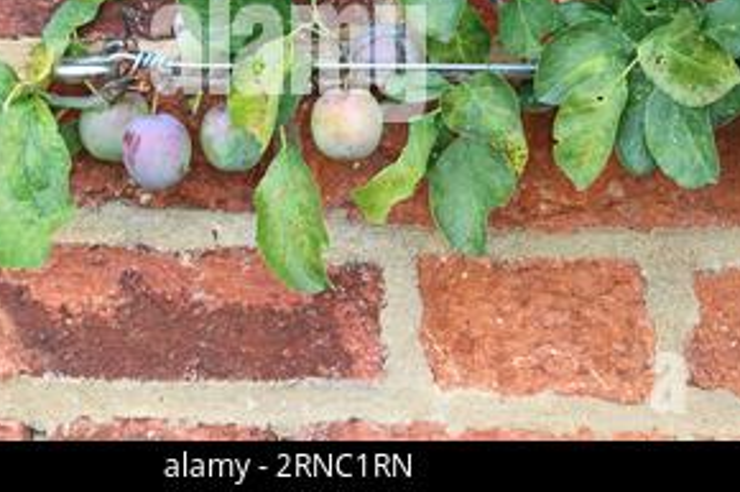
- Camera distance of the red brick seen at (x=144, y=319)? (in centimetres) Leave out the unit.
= 121.8
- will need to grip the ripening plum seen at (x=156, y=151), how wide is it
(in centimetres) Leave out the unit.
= 3.4
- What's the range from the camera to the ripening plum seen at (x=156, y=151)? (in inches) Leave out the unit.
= 45.5
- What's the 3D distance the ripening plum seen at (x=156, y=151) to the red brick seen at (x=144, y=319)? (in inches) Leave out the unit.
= 4.1
